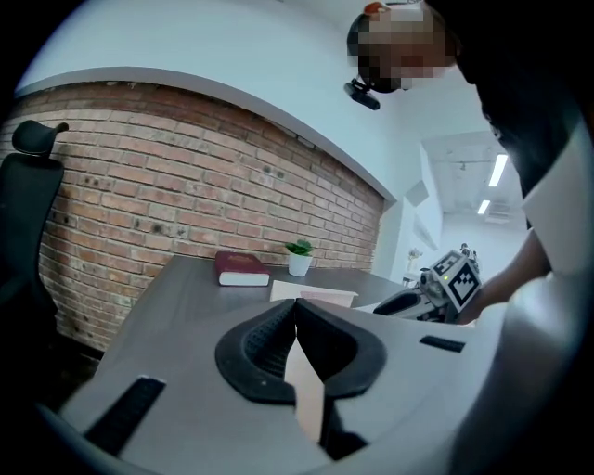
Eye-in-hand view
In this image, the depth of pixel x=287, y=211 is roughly 69.1 cm.
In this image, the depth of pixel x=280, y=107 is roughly 45.7 cm.
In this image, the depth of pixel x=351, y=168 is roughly 81.8 cm.
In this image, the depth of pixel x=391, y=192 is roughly 99.8 cm.
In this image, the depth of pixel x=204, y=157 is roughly 46.1 cm.
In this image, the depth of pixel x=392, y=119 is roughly 97.4 cm.
